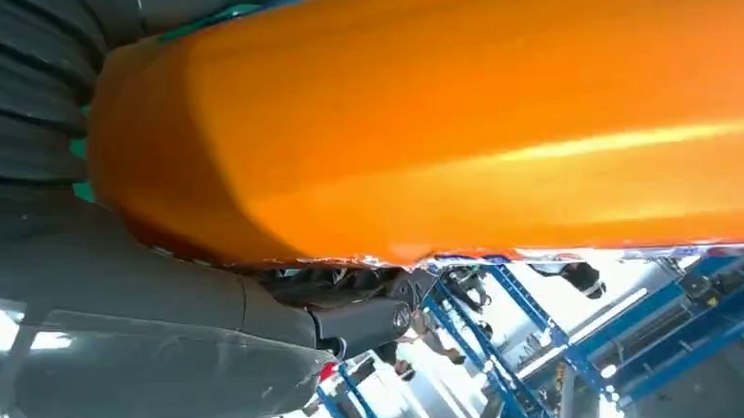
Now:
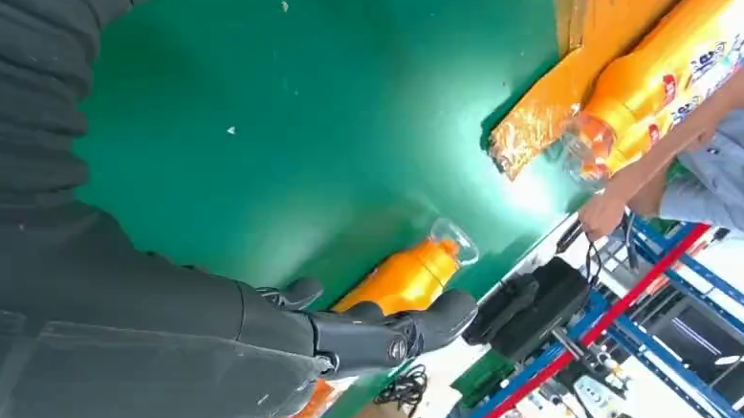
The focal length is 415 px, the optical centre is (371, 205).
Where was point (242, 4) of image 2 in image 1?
out of view
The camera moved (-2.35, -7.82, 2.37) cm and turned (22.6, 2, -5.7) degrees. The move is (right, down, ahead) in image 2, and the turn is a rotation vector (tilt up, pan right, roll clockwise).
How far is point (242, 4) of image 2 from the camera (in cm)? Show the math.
Match in image 1: out of view, so can't triangulate
Estimated depth ≈ 20.2 cm
